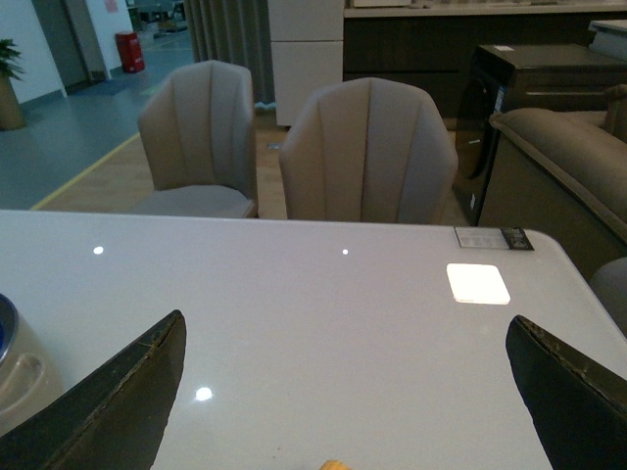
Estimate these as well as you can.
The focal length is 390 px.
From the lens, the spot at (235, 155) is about 1.277 m away.
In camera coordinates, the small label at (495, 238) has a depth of 0.781 m.
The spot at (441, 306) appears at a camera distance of 0.616 m.
